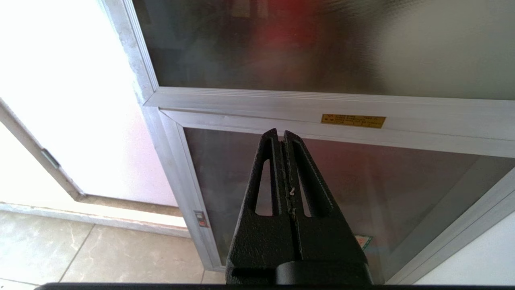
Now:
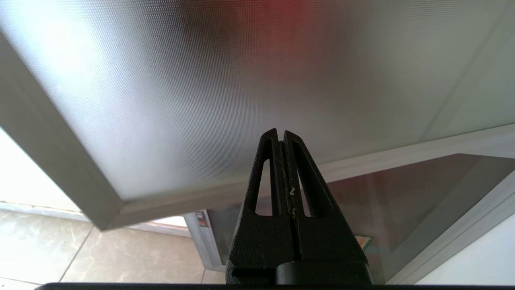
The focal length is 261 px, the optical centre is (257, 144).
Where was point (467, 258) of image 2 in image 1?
[466, 258]
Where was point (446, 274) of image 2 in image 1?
[445, 275]
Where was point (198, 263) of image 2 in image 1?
[198, 263]
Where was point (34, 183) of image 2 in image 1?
[34, 183]
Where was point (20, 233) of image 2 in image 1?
[19, 234]
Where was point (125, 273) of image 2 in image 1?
[125, 273]
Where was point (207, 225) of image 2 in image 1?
[207, 226]
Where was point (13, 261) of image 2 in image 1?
[12, 262]
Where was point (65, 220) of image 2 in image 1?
[65, 220]
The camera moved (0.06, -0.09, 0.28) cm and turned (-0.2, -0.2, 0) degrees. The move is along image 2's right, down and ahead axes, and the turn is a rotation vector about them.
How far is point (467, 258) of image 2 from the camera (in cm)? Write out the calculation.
Match in image 1: (466, 258)
Lens distortion: small
With the camera's turn undone = (466, 258) rotated by (0.2, 0.2, 0) degrees = (467, 257)
Disparity in y = 257 - 258 = -1 px, too small to triangulate
Depth ≈ 58.3 cm
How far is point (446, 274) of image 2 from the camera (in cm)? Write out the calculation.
Match in image 1: (445, 275)
Lens distortion: small
With the camera's turn undone = (445, 275) rotated by (0.2, 0.2, 0) degrees = (446, 274)
Disparity in x = 446 - 446 = 0 px, too small to triangulate
Depth ≈ 65.7 cm
